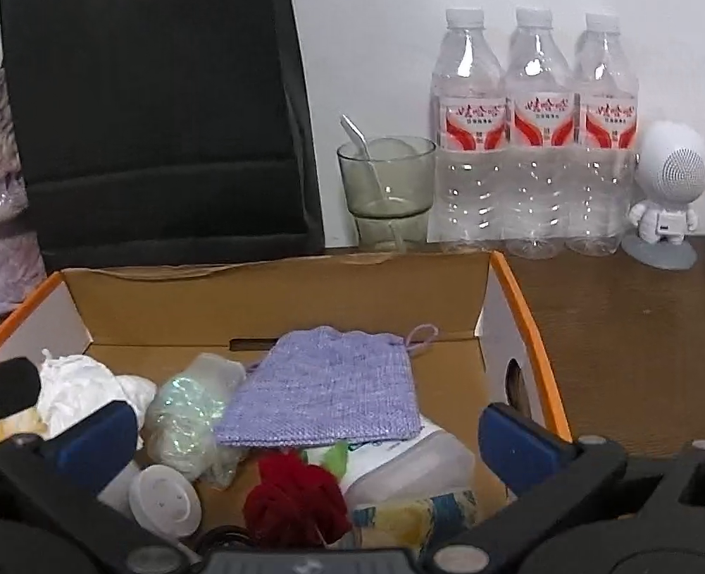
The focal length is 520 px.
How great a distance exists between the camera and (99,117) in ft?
1.236

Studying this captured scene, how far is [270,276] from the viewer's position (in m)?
0.357

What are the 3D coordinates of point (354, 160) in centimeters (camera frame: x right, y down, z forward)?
(0.2, -10.6, 43.0)

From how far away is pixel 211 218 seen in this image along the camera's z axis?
412 mm

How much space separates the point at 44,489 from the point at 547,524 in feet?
0.243

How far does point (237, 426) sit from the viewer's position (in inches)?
9.54

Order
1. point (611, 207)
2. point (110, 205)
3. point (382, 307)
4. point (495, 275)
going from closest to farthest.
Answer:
point (495, 275) → point (382, 307) → point (110, 205) → point (611, 207)

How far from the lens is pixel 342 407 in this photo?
0.252m

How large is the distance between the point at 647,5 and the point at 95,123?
0.520 metres

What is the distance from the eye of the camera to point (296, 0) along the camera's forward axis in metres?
0.425

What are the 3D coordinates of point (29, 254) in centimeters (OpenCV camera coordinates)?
(-33.7, -3.3, 47.4)

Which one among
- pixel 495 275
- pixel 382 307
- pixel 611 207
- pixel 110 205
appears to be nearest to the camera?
pixel 495 275

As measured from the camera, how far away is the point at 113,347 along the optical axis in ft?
1.304

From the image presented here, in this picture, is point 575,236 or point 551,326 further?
point 575,236

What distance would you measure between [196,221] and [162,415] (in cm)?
20.4

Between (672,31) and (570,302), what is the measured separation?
0.298 metres

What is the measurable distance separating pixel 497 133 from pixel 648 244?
7.81 inches

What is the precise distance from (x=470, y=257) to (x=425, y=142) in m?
0.184

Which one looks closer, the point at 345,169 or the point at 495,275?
the point at 495,275

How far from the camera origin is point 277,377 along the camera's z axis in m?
0.295

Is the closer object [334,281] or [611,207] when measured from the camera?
[334,281]

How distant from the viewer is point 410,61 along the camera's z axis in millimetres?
451

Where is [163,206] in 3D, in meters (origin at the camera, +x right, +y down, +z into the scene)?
(-0.156, -0.067, 0.411)
